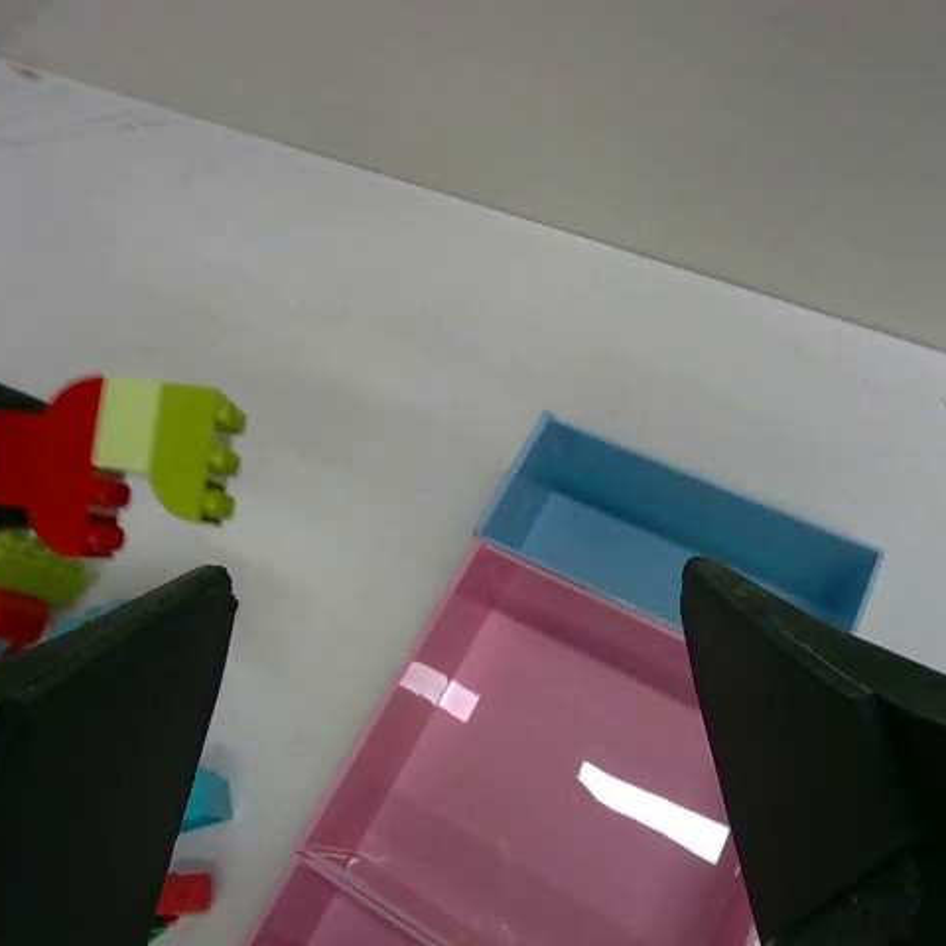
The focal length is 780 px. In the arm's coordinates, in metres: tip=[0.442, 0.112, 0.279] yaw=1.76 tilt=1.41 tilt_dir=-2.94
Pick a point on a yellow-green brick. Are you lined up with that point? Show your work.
Yellow-green brick: pixel (12, 560)
Going straight down, the gripper lands at: (513, 795)
Gap right in the picture ≈ -0.246 m
Gap up in the picture ≈ 0.106 m
Picture right, in the arm's axes = (cos(yaw), sin(yaw)) = (cos(1.76), sin(1.76)) = (-0.188, 0.982)
Picture up, in the arm's axes = (-sin(yaw), cos(yaw)) = (-0.982, -0.188)
Move = gap right * picture right + gap up * picture up = -0.246 * (-0.188, 0.982) + 0.106 * (-0.982, -0.188) = (-0.058, -0.261) m
New position = tip + move = (0.442, 0.112) + (-0.058, -0.261) = (0.384, -0.149) m
Length of the move = sqrt((-0.058)^2 + (-0.261)^2) = 0.267 m
Lined up (within 0.02 m)? 0.267 >= 0.02, so no
